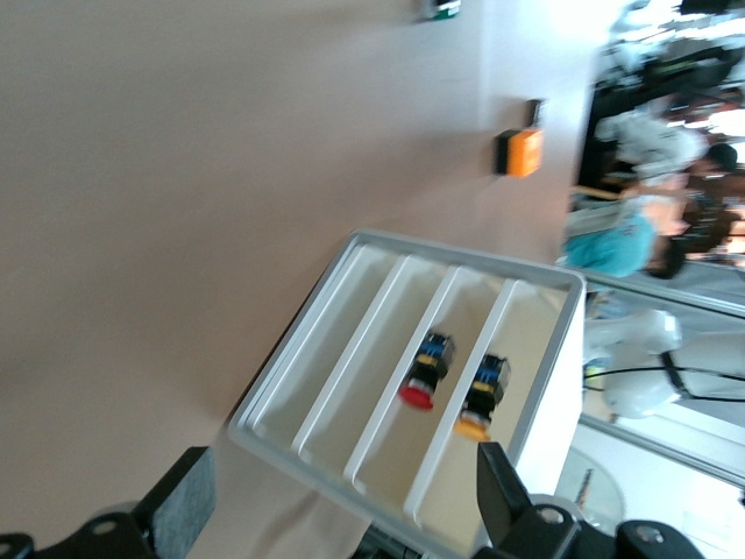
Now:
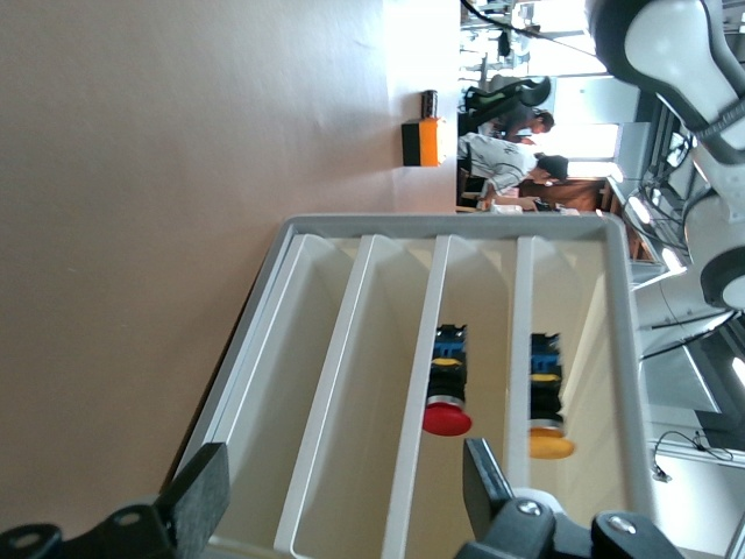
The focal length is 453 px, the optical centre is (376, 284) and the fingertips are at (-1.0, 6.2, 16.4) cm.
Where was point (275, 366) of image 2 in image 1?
[328, 332]
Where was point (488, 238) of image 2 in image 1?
[491, 273]
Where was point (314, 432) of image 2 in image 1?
[330, 386]
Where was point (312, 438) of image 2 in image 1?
[329, 389]
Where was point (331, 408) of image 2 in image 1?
[347, 372]
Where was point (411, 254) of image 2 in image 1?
[435, 274]
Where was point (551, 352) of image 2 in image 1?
[496, 370]
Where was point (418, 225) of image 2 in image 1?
[441, 254]
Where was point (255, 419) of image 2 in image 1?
[307, 367]
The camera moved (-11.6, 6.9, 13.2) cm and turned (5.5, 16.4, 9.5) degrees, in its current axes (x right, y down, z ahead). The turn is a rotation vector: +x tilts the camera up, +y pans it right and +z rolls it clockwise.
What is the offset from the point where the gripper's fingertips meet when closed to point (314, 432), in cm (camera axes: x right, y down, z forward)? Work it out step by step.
In image 1: (330, 386)
Lens distortion: small
With the camera's turn undone = (330, 386) rotated by (-5.5, -16.4, -9.5) degrees = (212, 460)
Shift in x = 212 - 314 = -102 px
Pixels from centre = 212 - 376 = -164 px
Depth = (focal length · move right - pixels from centre · move ahead) / shift = (453 · (-11.6) - (-164) · 13.2) / (-102) = (-5254.8 - (-2164.8)) / (-102) = -3090 / (-102) = 30.3 cm
Right of the camera = (x - centre x) · depth / focal length = (314 - 376) · 30.3 / 453 = -4.1 cm
Down from the camera = (y - centre y) · depth / focal length = (432 - 284) · 30.3 / 453 = 9.9 cm
Offset = (right, down, depth) - fingertips = (-4.1, 9.9, 30.3) - (-1.0, 6.2, 16.4) = (-3.1, 3.7, 13.9) cm
Would closing now pinch that exact spot? no
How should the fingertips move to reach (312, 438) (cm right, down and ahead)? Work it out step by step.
In image 1: (329, 389)
Lens distortion: small
With the camera's turn undone = (329, 389) rotated by (-5.5, -16.4, -9.5) degrees = (211, 464)
Shift in x = 211 - 312 = -101 px
Pixels from centre = 211 - 376 = -165 px
Depth = (focal length · move right - pixels from centre · move ahead) / shift = (453 · (-11.6) - (-165) · 13.2) / (-101) = (-5254.8 - (-2178)) / (-101) = -3076.8 / (-101) = 30.5 cm
Right of the camera = (x - centre x) · depth / focal length = (312 - 376) · 30.5 / 453 = -4.3 cm
Down from the camera = (y - centre y) · depth / focal length = (438 - 284) · 30.5 / 453 = 10.4 cm
Offset = (right, down, depth) - fingertips = (-4.3, 10.4, 30.5) - (-1.0, 6.2, 16.4) = (-3.3, 4.2, 14.1) cm
Would closing now pinch that exact spot? no
